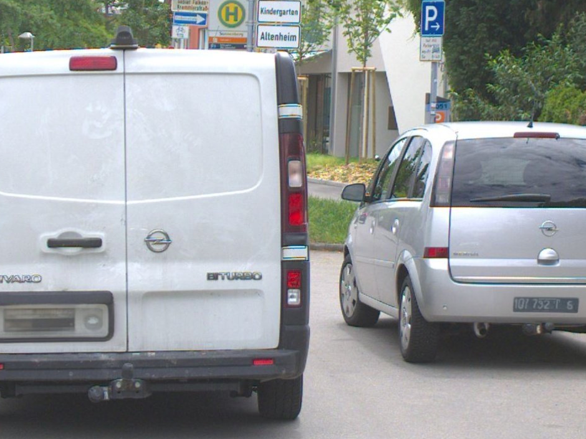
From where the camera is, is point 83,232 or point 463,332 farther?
point 463,332

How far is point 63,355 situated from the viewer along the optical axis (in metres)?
10.1

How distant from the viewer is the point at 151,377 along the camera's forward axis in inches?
395

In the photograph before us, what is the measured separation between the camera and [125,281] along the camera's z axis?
33.1 feet

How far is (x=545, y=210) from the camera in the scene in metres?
13.8

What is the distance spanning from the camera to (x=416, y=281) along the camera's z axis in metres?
14.4

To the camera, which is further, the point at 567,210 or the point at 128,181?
the point at 567,210

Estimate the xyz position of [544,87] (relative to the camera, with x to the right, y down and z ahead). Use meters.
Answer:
(3.56, -1.86, 30.42)

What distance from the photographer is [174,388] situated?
10013 millimetres

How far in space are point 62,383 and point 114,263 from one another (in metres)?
0.62

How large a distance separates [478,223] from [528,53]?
58.8 feet

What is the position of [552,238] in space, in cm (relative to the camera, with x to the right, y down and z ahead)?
(166, 12, 1376)

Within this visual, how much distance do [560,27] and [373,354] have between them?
64.7 feet

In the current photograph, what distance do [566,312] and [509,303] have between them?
0.39 m

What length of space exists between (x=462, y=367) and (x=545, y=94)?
16699mm

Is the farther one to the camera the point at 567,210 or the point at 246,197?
the point at 567,210

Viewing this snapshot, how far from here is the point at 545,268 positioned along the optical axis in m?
13.8

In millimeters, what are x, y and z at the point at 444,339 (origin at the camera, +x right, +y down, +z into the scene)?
(986, 778, 14021)

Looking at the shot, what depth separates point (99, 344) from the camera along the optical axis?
10088 millimetres

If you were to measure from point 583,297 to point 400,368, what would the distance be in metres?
1.30

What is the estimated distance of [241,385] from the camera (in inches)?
397
